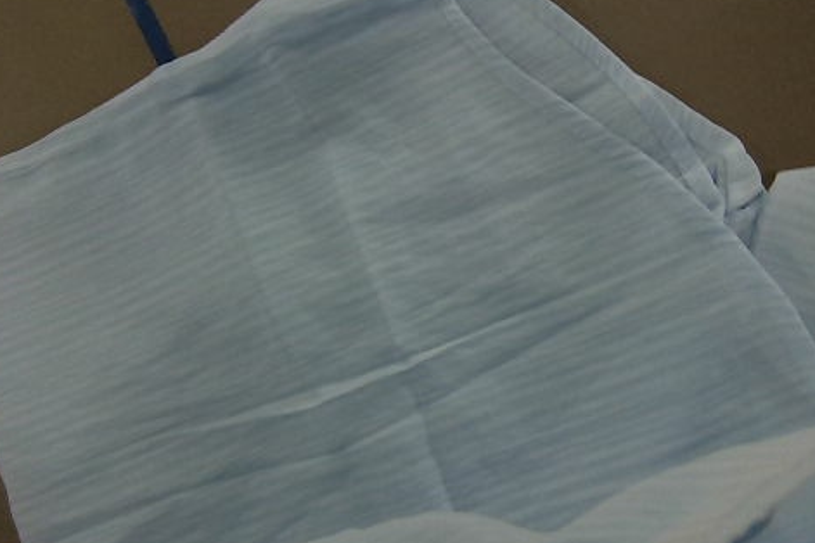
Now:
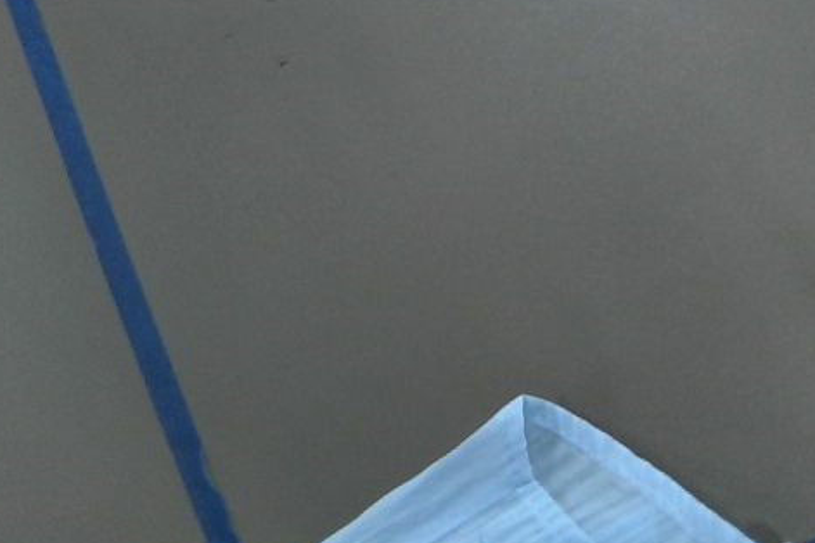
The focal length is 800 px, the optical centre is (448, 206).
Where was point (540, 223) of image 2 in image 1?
out of view
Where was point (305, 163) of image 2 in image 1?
out of view
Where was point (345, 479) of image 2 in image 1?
out of view
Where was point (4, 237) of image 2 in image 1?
out of view
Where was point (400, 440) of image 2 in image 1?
out of view
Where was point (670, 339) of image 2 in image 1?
out of view
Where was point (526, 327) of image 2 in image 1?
out of view
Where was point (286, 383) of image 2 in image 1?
out of view
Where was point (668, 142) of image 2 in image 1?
out of view
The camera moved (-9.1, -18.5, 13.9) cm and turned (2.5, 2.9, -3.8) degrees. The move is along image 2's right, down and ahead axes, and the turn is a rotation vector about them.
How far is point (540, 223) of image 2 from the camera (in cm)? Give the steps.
Match in image 1: out of view, so can't triangulate
Depth by eye ~ 22.2 cm
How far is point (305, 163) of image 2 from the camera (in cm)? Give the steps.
Match in image 1: out of view, so can't triangulate
Depth by eye ~ 23.9 cm
